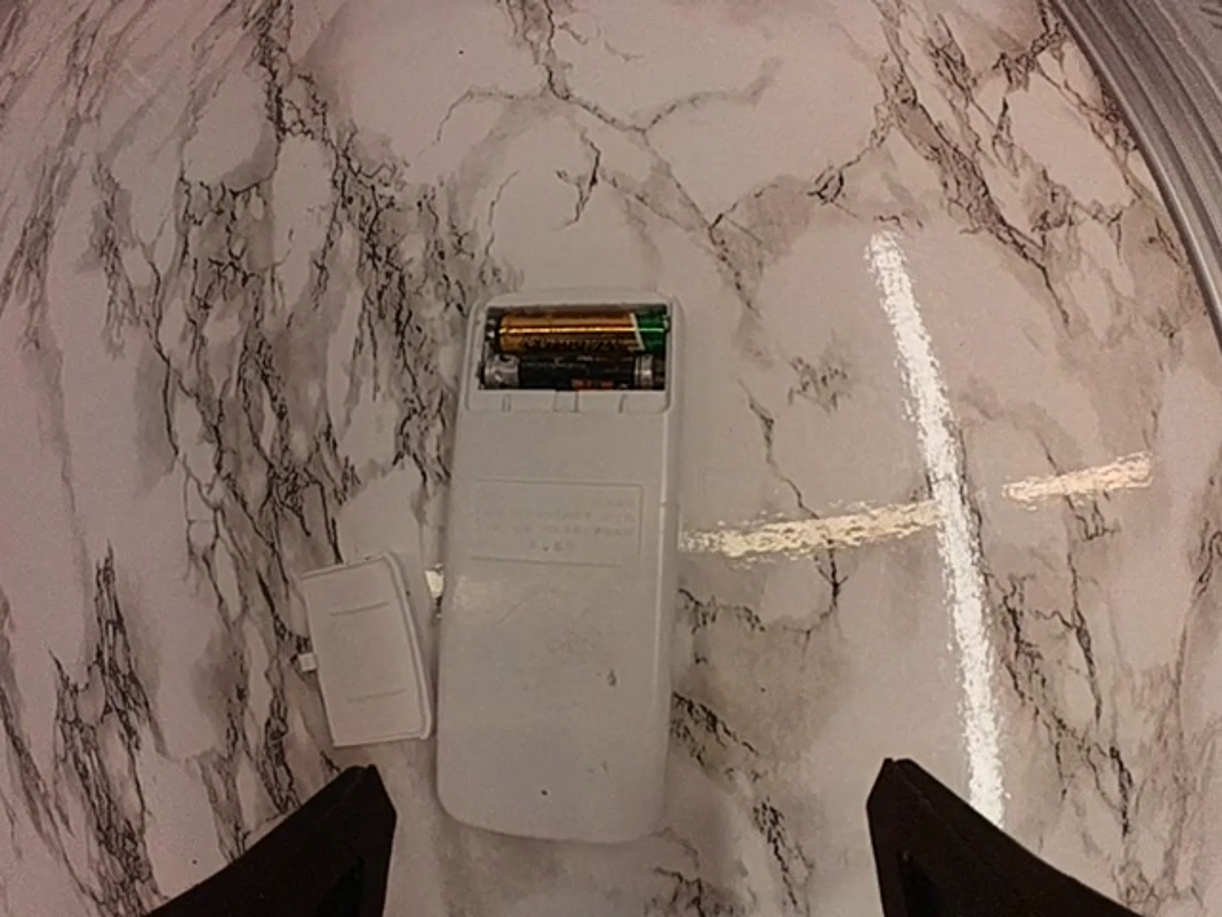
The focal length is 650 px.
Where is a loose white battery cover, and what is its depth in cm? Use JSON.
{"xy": [363, 650], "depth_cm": 15.8}
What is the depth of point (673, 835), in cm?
14.3
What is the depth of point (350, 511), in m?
0.17
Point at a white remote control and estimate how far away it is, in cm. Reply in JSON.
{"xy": [558, 631], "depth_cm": 13.8}
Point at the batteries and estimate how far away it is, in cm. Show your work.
Position in the image: (573, 346)
Edges: (482, 348), (667, 348)
Apparent size = 667 - 482 = 185 px
True size: about 4.6 cm
Depth = focal length * true size / apparent size = 650 * 4.6 / 185 = 16.2 cm
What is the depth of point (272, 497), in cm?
17.0
